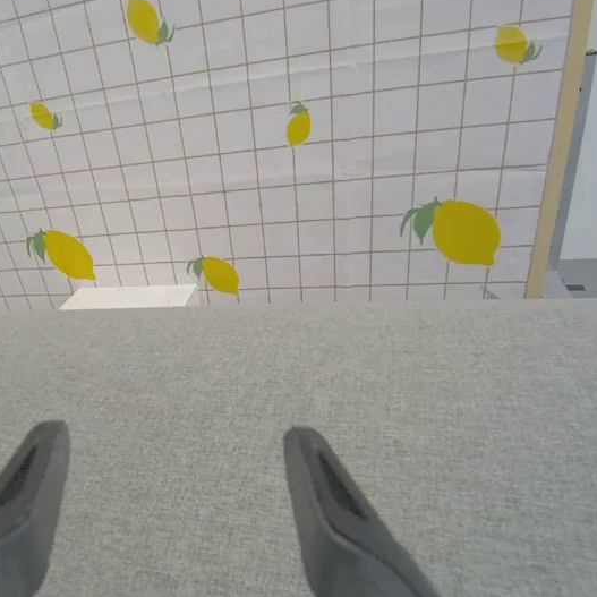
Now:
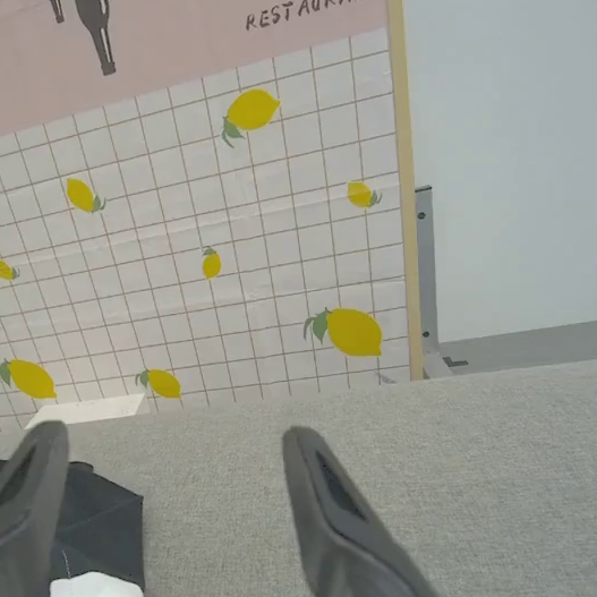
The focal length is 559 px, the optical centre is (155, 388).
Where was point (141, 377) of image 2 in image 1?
[194, 265]
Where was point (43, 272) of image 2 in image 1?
[90, 122]
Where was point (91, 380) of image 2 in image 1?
[136, 262]
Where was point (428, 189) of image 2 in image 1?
[594, 54]
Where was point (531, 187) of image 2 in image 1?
out of view
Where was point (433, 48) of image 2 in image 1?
out of view
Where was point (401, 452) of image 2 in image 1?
out of view
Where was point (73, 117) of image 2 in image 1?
out of view
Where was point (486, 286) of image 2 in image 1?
out of view
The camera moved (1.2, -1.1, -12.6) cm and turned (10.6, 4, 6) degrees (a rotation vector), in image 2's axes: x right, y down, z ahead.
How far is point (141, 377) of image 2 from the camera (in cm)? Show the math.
Match in image 1: (194, 265)
Lens distortion: small
Without the rotation = (194, 265) rotated by (-10.6, -4, -6) degrees = (147, 369)
Shift in y = 369 - 377 = -8 px, too small to triangulate
Estimated depth: about 101.3 cm
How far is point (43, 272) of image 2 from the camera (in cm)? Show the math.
Match in image 1: (90, 122)
Lens distortion: small
Without the rotation = (90, 122) rotated by (-10.6, -4, -6) degrees = (35, 247)
Shift in y = 247 - 272 = -25 px
Pixels from centre = 247 - 388 = -141 px
Depth = (focal length * move down - pixels from centre * move ahead) / shift = (559 * (-1.1) - (-141) * (-12.6)) / (-25) = (-614.9 - 1776.6) / (-25) = -2391.5 / (-25) = 95.7 cm
